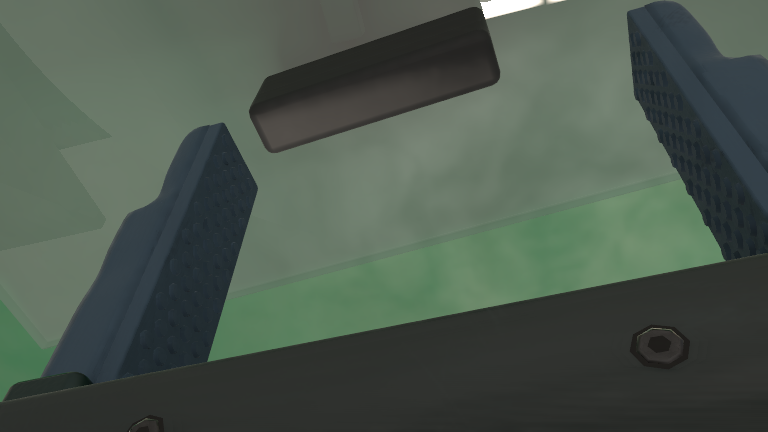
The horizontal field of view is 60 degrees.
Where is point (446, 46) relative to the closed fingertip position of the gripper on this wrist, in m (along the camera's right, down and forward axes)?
(0.007, -0.020, 0.024)

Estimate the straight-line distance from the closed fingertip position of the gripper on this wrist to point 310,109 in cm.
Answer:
4.6

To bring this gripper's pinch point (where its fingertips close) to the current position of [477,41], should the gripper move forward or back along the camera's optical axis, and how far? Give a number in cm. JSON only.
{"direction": "forward", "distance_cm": 2.3}

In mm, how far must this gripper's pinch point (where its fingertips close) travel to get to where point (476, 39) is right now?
34

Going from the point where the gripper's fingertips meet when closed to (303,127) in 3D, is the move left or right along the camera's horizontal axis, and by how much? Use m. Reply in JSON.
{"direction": "left", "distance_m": 0.032}

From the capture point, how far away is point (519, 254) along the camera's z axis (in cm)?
24.5

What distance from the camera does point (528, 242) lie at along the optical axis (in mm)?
242

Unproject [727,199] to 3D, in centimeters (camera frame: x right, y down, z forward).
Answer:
(4.9, -0.2, 9.7)

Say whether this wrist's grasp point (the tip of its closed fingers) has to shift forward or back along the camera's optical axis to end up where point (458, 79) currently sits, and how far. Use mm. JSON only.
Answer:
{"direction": "forward", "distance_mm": 28}

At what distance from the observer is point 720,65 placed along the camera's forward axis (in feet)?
0.356

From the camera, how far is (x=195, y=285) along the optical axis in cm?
12.5

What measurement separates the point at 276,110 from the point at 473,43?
5.6cm

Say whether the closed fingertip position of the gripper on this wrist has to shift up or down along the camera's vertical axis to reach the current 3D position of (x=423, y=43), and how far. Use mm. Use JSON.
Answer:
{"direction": "up", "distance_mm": 22}

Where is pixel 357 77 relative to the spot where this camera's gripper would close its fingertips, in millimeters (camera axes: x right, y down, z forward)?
(-16, -13, 30)

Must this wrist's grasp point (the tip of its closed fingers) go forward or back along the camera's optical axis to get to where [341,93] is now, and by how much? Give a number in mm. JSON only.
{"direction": "forward", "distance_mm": 32}

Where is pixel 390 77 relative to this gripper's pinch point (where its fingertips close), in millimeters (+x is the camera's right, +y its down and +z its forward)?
(-7, -13, 29)

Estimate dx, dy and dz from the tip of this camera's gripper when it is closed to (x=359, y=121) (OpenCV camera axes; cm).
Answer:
(-1.6, -0.2, 3.6)

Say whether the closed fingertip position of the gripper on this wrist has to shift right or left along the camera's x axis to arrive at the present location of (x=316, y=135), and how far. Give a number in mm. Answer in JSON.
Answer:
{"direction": "left", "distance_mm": 28}
